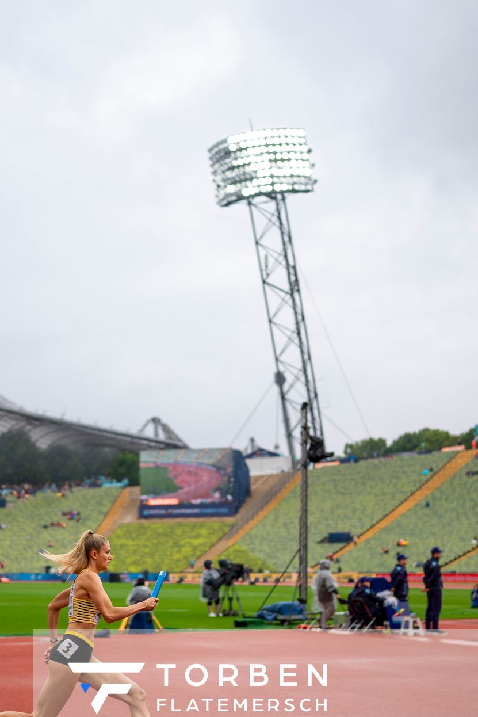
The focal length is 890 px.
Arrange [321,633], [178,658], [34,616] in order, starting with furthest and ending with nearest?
[34,616] > [321,633] > [178,658]

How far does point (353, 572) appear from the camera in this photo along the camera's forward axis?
53.8m

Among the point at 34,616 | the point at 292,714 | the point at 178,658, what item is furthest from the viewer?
the point at 34,616

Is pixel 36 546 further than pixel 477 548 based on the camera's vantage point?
Yes

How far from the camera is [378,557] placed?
5522cm

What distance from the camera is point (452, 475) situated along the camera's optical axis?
64.9 metres

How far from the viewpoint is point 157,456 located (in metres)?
76.2

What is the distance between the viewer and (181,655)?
15.4 metres

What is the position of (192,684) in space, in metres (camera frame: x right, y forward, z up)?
(-0.66, 12.36, -4.66)

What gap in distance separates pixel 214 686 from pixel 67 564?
7002mm

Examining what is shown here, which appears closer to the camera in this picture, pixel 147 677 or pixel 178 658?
pixel 147 677

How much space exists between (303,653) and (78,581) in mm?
10826

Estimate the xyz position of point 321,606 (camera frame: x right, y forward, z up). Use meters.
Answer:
(1.94, 20.36, -5.78)

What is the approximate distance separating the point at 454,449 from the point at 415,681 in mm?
58638

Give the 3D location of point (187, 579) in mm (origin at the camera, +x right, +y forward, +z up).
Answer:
(-3391, 57865, -14686)

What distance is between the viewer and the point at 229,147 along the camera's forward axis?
61647 mm

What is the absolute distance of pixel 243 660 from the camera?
1441 cm

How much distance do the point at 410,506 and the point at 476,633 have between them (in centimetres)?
4284

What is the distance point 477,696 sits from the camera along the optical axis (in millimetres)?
11090

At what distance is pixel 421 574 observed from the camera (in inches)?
1970

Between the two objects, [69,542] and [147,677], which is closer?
[147,677]

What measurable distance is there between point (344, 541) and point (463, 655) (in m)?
45.1

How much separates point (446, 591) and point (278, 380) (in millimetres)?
27515
